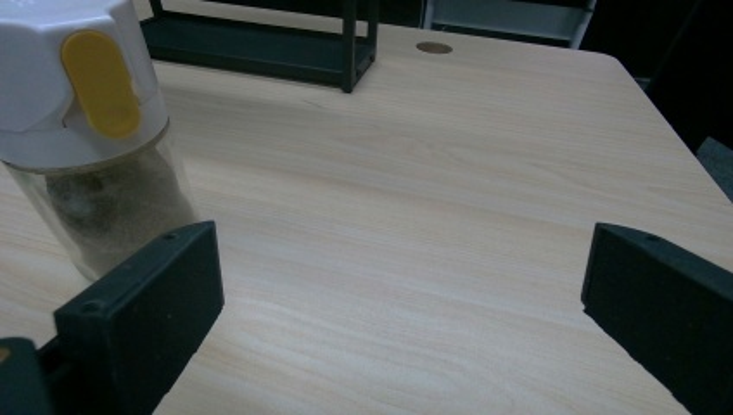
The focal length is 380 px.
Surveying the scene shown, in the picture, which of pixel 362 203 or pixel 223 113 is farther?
pixel 223 113

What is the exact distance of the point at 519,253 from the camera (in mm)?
182

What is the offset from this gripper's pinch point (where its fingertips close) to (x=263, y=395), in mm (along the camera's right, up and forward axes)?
(-43, -56, 12)

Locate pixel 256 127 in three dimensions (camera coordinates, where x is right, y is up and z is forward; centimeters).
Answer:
(-7.6, 5.6, 26.1)

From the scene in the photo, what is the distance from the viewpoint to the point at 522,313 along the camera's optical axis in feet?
0.510

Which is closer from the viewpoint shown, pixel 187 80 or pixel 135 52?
pixel 135 52

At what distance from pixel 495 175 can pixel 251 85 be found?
21.1 cm

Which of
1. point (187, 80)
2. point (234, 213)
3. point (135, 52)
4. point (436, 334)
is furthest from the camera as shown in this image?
point (187, 80)

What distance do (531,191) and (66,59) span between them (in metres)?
0.217

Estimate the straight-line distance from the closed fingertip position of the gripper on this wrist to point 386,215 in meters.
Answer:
0.086

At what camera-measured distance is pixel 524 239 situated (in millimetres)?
190

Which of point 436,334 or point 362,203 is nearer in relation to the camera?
point 436,334

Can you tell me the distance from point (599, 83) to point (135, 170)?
405 millimetres

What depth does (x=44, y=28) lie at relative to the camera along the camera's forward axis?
0.274 ft

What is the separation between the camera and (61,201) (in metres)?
0.115

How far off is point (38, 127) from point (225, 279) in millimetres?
85

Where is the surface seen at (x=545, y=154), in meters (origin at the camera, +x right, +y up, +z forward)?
(0.122, 0.036, 0.255)

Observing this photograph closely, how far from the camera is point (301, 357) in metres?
0.136

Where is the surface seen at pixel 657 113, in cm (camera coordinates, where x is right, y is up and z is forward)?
(25.0, 8.0, 31.9)

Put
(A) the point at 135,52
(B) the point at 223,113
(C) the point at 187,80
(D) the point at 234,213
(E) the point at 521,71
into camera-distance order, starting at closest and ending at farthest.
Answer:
(A) the point at 135,52 < (D) the point at 234,213 < (B) the point at 223,113 < (C) the point at 187,80 < (E) the point at 521,71

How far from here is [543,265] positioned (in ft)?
0.581

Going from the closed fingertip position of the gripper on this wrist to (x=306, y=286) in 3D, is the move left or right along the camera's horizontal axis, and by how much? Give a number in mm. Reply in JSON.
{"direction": "left", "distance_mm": 34}

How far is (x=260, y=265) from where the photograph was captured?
6.58 inches

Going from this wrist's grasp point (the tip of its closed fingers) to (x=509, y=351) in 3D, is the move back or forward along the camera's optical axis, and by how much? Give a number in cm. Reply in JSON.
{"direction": "forward", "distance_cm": 2.9}

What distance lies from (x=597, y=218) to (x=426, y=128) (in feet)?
0.410

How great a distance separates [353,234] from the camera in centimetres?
18.6

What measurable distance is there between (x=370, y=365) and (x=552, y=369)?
67 millimetres
